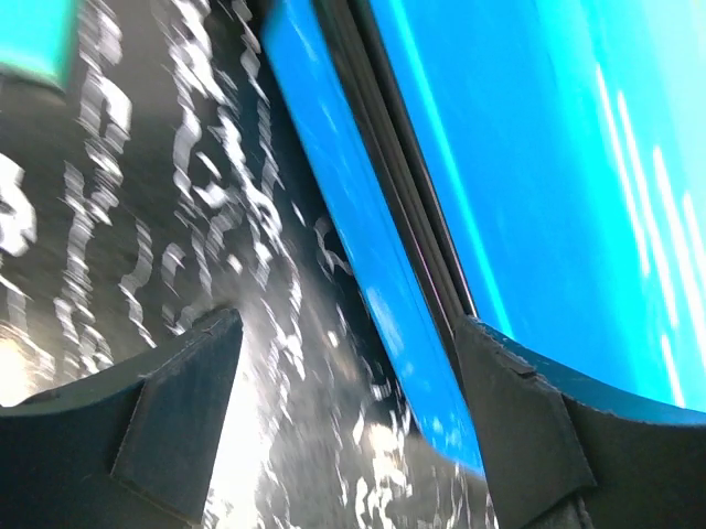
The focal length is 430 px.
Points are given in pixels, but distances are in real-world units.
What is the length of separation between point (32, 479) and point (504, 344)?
99mm

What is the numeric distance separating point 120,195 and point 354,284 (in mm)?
171

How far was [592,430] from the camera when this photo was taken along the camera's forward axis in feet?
0.217

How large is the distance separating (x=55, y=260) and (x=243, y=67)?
17.6 centimetres

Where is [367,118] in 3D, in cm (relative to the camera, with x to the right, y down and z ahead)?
(0.7, -7.8, 22.3)

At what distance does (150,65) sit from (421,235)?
205 mm

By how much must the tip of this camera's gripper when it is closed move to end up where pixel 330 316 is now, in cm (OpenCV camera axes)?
(-1.6, 1.7, 17.4)

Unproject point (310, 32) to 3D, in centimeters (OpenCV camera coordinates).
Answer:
(-2.4, -12.6, 22.8)

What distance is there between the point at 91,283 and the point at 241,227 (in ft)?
0.316

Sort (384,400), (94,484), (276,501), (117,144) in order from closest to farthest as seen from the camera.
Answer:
(94,484), (117,144), (276,501), (384,400)

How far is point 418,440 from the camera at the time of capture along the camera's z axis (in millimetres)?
355

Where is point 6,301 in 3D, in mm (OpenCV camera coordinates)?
(-189, 18, 230)

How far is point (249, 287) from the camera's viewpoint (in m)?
0.295

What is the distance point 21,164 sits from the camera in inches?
9.33

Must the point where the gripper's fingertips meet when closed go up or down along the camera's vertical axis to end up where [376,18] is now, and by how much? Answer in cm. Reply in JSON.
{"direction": "up", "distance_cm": 13.4}

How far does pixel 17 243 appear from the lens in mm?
234

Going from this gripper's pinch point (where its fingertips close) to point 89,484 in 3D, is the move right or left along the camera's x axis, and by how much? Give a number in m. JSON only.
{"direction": "left", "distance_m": 0.039}

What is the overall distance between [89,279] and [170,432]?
0.648 ft

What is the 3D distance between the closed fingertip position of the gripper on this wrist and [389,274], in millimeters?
125

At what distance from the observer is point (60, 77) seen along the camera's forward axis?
243mm

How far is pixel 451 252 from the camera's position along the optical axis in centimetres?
22.4

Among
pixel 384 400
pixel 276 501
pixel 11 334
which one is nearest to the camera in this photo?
pixel 11 334

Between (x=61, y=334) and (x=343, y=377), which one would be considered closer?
(x=61, y=334)

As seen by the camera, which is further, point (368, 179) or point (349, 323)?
point (349, 323)

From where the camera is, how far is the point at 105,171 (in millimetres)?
257

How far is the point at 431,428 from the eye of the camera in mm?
316
